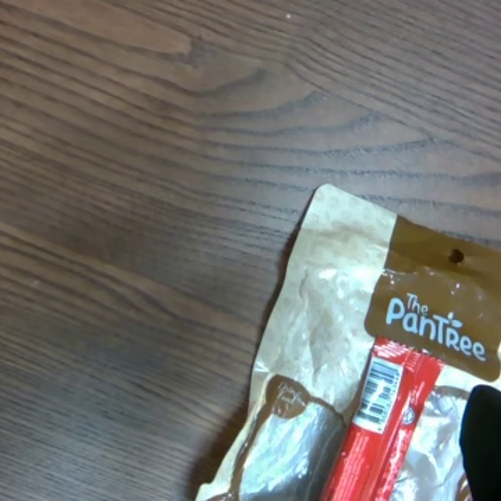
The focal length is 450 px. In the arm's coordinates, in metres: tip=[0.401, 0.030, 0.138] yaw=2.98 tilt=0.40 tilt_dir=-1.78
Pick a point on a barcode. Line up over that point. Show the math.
Barcode: pixel (384, 373)
Going straight down, the gripper lands at: (210, 299)
Offset right in the picture ≈ 0.081 m
Offset up in the picture ≈ -0.029 m
Picture right, in the arm's axes = (cos(yaw), sin(yaw)) = (cos(2.98), sin(2.98)) = (-0.987, 0.161)
Picture up, in the arm's axes = (-sin(yaw), cos(yaw)) = (-0.161, -0.987)
Move = offset right × picture right + offset up × picture up = 0.081 × (-0.987, 0.161) + (-0.029) × (-0.161, -0.987) = (-0.075, 0.042) m
New position = tip + move = (0.401, 0.030) + (-0.075, 0.042) = (0.326, 0.072) m
Distance to move = √((-0.075)² + 0.042²) = 0.086 m
Lined up before moving (within 0.02 m)? 0.086 ≥ 0.02, so no
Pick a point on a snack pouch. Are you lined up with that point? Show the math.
Snack pouch: pixel (387, 280)
Going straight down, the gripper lands at: (210, 299)
Offset right in the picture ≈ 0.086 m
Offset up in the picture ≈ 0.013 m
Picture right, in the arm's axes = (cos(yaw), sin(yaw)) = (cos(2.98), sin(2.98)) = (-0.987, 0.161)
Picture up, in the arm's axes = (-sin(yaw), cos(yaw)) = (-0.161, -0.987)
Move = offset right × picture right + offset up × picture up = 0.086 × (-0.987, 0.161) + 0.013 × (-0.161, -0.987) = (-0.087, 0.001) m
New position = tip + move = (0.401, 0.030) + (-0.087, 0.001) = (0.314, 0.031) m
Distance to move = √((-0.087)² + 0.001²) = 0.087 m
Lined up (within 0.02 m)? 0.087 ≥ 0.02, so no
